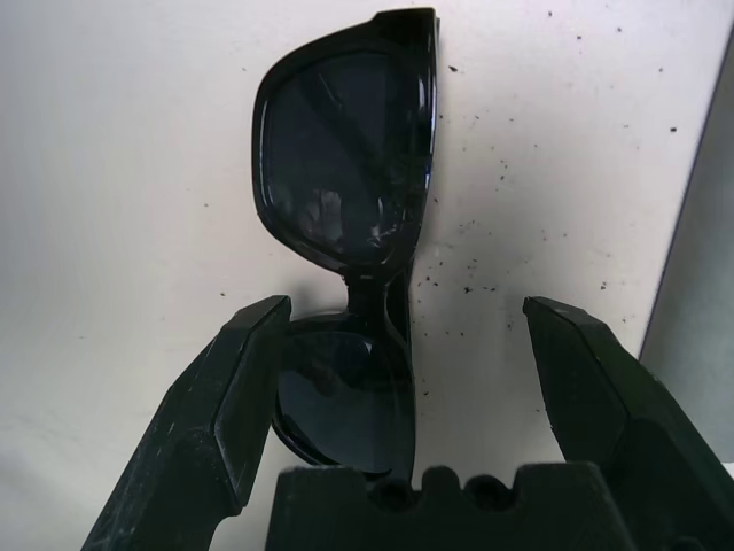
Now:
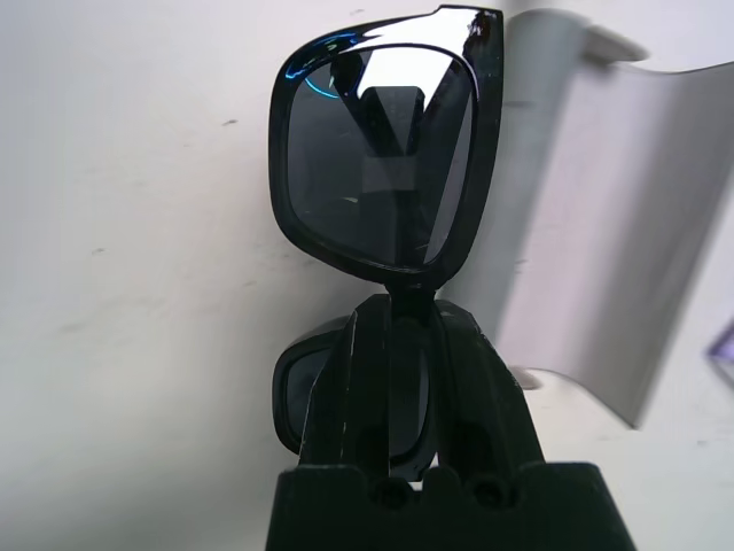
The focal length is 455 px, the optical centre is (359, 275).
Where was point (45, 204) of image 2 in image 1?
[194, 248]
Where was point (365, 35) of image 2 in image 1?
moved
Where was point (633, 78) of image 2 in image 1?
out of view
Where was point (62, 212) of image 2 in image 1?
[211, 255]
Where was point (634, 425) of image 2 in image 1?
out of view
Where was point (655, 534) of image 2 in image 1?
out of view
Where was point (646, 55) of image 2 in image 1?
out of view
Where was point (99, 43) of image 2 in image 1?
[232, 59]
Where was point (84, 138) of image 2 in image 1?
[225, 171]
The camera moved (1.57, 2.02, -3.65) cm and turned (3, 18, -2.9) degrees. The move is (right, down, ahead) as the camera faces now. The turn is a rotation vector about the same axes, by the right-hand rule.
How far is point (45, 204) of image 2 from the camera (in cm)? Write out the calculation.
Same point in image 1: (194, 248)
Lens distortion: small
With the camera's turn undone = (194, 248) rotated by (-3, -18, 2.9) degrees = (7, 255)
Disparity in y = 255 - 204 = 51 px
Pixels from centre = 255 - 275 = -20 px
Depth = (focal length * move down - pixels from centre * move ahead) / disparity = (455 * 2.02 - (-20) * (-3.65)) / 51 = (919.1 - 73) / 51 = 846.1 / 51 = 16.6 cm
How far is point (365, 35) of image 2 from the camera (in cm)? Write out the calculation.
Same point in image 1: it moved, so can't triangulate
Estimated depth ~ 10.3 cm
